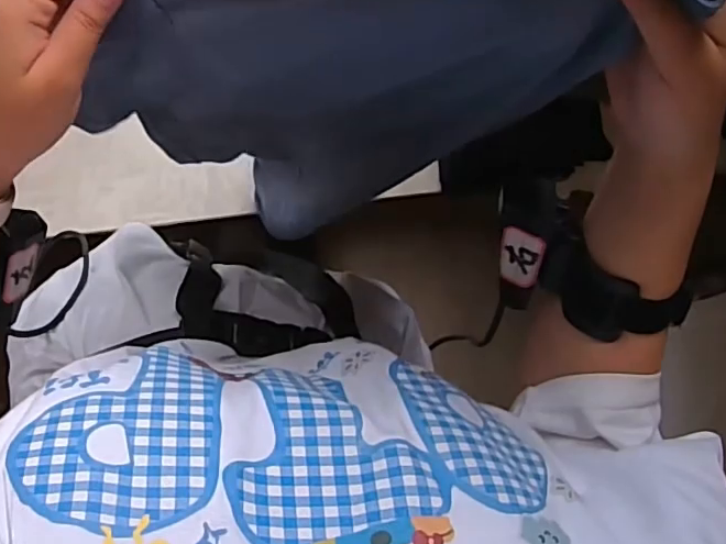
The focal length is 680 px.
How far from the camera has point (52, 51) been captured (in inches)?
9.26

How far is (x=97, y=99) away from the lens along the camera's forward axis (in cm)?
39.3

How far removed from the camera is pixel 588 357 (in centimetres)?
34.1

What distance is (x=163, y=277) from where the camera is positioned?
45.6 centimetres

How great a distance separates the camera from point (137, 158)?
80.0 cm

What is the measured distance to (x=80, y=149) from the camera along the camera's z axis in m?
0.78

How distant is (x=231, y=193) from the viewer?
33.26 inches

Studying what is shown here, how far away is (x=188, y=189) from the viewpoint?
84.2 centimetres

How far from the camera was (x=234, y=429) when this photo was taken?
0.24 m

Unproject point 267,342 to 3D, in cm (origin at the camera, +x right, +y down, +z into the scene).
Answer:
(-5.7, 4.2, 40.1)
